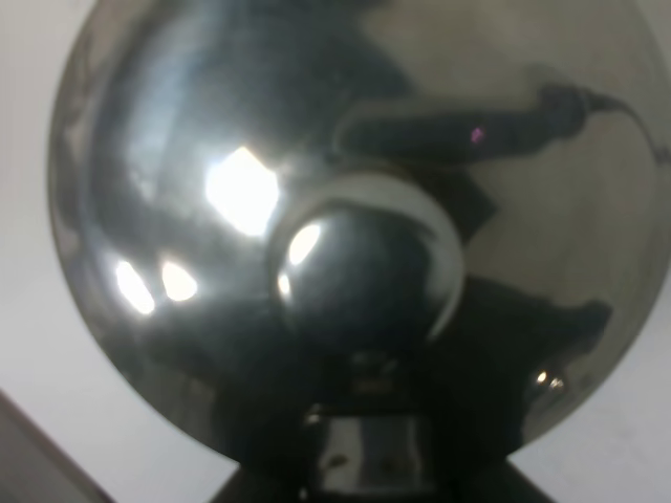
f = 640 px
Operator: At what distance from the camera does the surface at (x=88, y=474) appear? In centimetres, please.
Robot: 29.8 centimetres
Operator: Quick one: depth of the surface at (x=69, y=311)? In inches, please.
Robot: 11.3 inches
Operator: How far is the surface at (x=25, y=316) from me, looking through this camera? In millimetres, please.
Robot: 289 millimetres
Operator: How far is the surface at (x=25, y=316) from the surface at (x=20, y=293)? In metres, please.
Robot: 0.011 metres
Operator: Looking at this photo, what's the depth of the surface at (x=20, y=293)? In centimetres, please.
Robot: 28.8 centimetres
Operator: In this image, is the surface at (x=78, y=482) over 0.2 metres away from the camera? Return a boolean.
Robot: true
